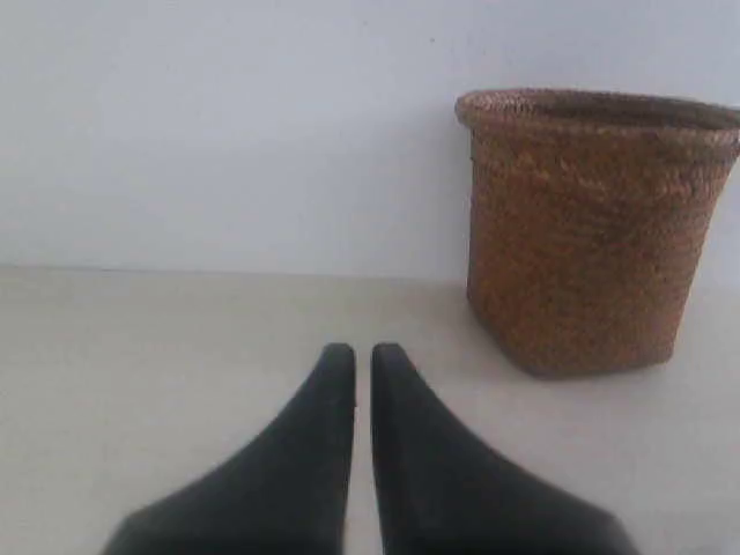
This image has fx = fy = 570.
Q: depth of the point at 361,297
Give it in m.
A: Roughly 0.652 metres
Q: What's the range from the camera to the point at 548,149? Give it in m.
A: Roughly 0.446 metres
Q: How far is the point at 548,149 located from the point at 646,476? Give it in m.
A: Roughly 0.252 metres
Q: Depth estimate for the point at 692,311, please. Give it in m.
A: Roughly 0.673 metres
